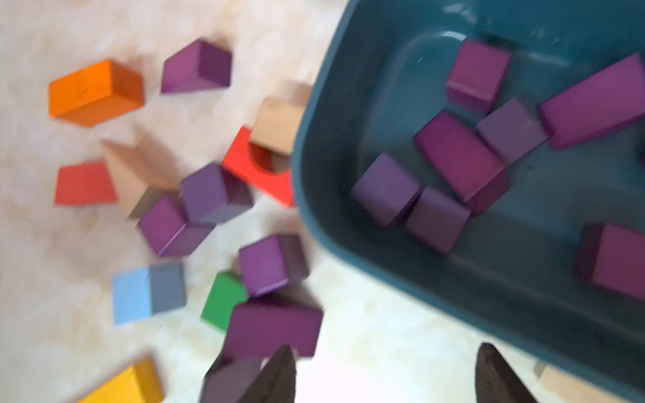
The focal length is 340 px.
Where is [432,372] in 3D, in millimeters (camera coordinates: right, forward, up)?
(68, 207, -95)

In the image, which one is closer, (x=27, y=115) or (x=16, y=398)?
(x=16, y=398)

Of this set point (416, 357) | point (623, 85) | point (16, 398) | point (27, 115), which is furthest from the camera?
point (27, 115)

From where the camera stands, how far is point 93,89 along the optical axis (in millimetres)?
286

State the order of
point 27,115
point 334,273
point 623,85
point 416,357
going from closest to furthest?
point 623,85
point 416,357
point 334,273
point 27,115

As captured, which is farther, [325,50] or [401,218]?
[325,50]

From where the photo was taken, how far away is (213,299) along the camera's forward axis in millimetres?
250

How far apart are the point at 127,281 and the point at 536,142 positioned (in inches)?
10.63

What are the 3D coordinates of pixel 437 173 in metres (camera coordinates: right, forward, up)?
(0.075, 0.211, 0.017)

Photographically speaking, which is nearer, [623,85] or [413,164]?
[623,85]

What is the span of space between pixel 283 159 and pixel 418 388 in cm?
16.5

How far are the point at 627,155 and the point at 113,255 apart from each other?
14.32 inches

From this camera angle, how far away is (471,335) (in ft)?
0.657

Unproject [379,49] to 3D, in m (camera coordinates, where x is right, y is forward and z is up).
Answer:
(0.038, 0.213, 0.092)

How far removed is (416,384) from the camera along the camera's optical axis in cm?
21.0

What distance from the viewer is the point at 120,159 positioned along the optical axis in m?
0.273

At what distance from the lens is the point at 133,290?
25.4cm

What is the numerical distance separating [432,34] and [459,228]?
0.401ft

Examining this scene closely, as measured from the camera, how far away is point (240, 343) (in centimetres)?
21.7

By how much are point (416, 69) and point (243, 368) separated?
209mm

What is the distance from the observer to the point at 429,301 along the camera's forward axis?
152mm

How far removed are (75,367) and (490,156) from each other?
329 mm

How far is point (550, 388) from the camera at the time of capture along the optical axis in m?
0.179
